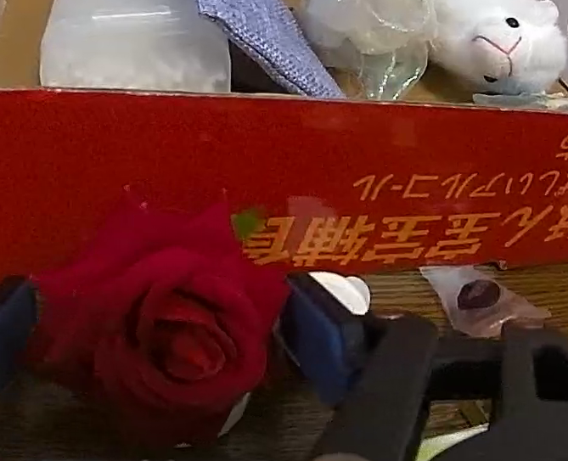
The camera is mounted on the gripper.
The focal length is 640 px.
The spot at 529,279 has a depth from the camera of 9 in.
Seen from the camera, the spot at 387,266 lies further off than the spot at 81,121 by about 3 in.
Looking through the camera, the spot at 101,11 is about 8 in away.
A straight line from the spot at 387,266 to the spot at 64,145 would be 4 in long.
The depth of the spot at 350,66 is 11 in.
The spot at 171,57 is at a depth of 8 in.
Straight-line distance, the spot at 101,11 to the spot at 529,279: 7 in.
